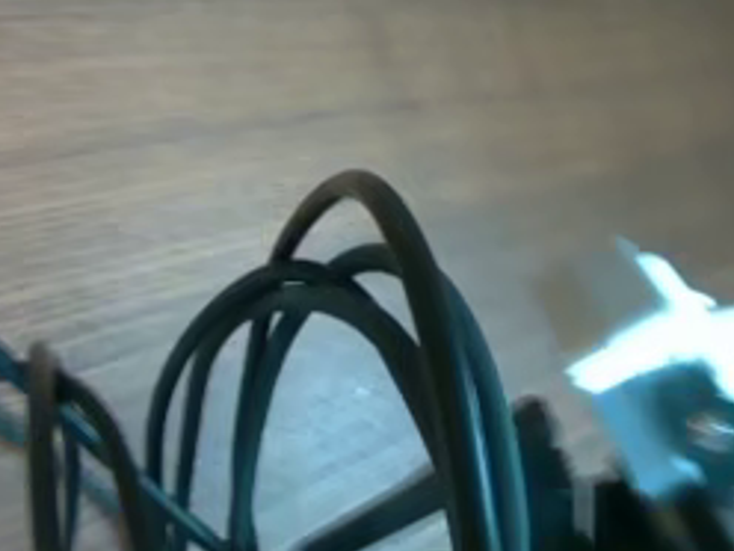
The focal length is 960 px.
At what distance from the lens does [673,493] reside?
185 mm

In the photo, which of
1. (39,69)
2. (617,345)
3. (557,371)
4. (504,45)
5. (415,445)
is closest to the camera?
(617,345)

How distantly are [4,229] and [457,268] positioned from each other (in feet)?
0.629

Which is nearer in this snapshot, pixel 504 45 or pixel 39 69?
pixel 39 69

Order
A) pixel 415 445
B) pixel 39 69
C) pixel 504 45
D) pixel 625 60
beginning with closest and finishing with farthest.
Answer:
pixel 39 69 → pixel 415 445 → pixel 504 45 → pixel 625 60

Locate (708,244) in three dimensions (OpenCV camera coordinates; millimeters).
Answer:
(214, -19, 578)

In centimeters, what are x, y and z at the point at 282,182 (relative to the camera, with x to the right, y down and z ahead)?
(-3.1, -3.6, 38.0)

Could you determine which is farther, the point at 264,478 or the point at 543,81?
the point at 543,81

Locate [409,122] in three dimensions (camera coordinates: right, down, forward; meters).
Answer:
(0.021, -0.069, 0.437)

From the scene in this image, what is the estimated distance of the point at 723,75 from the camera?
65.9cm

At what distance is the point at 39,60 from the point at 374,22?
161 mm

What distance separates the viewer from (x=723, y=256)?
585 mm

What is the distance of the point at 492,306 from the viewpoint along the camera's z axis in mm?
436

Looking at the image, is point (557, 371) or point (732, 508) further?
point (557, 371)

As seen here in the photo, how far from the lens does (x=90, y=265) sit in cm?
32.2

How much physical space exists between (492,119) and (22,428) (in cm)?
27.3

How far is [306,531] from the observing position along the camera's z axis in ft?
1.120

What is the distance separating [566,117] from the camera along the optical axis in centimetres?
51.7

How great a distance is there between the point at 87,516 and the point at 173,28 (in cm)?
17.9

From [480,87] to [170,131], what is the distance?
0.181 metres

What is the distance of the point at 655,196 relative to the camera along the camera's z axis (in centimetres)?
55.2

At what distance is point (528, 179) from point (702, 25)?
275 mm

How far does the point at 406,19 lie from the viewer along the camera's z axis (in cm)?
45.8
